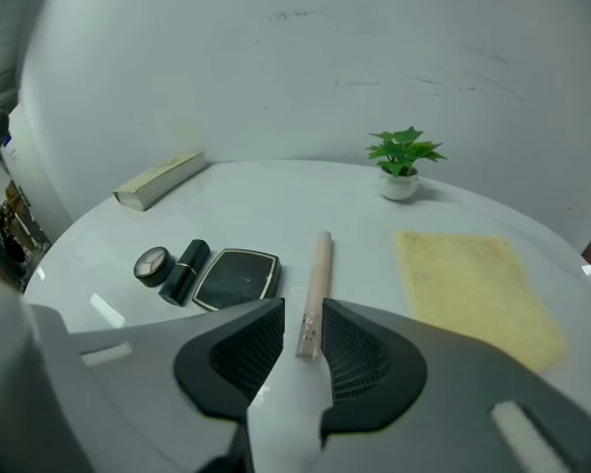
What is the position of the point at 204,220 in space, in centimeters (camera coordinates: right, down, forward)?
(-14.2, -2.3, 26.0)

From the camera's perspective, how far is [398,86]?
0.24 meters

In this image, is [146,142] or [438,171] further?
[146,142]

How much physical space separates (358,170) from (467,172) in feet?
0.98

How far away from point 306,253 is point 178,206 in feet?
0.90

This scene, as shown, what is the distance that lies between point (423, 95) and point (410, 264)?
0.35 meters

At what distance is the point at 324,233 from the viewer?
7.75 inches

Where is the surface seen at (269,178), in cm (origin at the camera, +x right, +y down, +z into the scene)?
(-5.4, -11.5, 34.0)

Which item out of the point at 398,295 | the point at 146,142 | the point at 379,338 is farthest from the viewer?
the point at 146,142

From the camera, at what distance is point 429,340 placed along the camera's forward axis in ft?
0.19

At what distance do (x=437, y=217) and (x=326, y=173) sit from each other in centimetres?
20.9

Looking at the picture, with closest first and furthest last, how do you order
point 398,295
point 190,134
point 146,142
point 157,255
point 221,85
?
point 398,295
point 157,255
point 221,85
point 190,134
point 146,142

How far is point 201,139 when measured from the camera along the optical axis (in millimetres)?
415

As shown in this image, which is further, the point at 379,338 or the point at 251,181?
the point at 251,181

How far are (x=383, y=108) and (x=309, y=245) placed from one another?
1.060 ft

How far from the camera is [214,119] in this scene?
371mm

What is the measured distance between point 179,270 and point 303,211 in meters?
0.17

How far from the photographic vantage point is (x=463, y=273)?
13.2 cm

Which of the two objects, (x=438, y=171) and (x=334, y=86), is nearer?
(x=334, y=86)

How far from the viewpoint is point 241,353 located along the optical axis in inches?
2.92

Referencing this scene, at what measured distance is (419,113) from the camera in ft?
0.88

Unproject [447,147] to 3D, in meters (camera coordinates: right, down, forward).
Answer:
(0.344, -0.192, 0.292)

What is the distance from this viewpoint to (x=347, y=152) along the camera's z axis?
36.4cm
